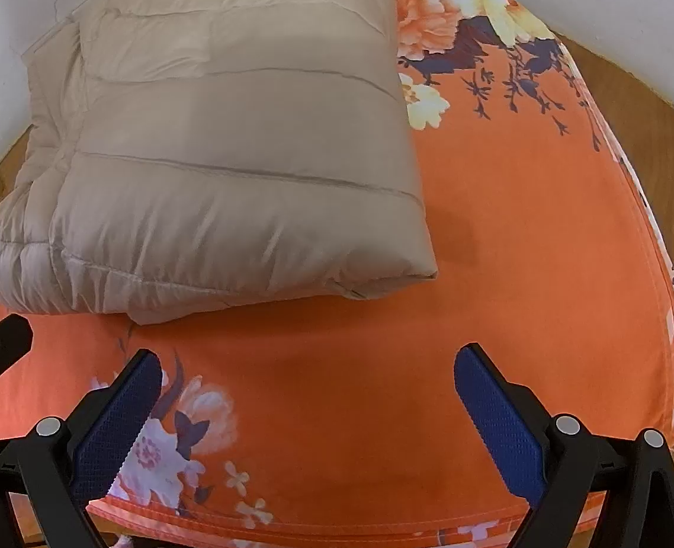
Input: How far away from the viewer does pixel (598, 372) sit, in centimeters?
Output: 17.1 centimeters.
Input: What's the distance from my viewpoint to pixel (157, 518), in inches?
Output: It's roughly 6.4 inches from the lens.
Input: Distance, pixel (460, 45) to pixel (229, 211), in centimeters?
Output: Roughly 28.1 centimeters.
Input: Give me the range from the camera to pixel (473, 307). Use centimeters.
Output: Its depth is about 19.6 centimeters.
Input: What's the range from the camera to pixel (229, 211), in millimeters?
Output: About 127 millimeters.
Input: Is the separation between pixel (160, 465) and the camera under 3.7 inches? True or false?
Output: False.
